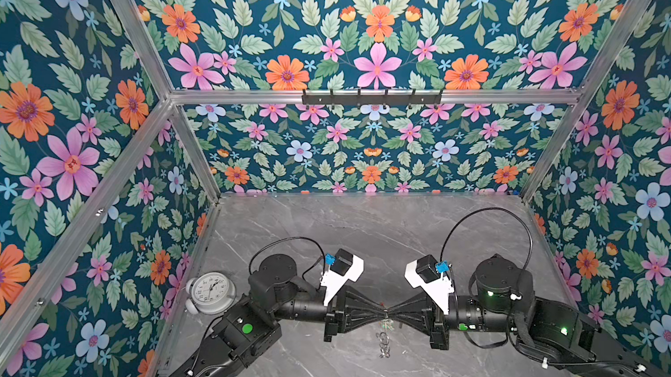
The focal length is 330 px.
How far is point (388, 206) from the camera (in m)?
1.214
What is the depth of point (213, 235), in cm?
113.3
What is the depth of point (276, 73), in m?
0.911
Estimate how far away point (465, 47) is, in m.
0.860
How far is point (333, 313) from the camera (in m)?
0.514
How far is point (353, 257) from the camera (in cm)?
52.8
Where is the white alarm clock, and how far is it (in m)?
(209, 292), 0.928 m
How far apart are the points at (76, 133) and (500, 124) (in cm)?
111.0
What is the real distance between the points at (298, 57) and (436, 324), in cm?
75.6
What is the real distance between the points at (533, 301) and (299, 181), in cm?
91.6
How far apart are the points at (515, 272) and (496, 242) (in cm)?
70.5
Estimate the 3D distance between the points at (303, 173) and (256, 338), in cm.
78.7
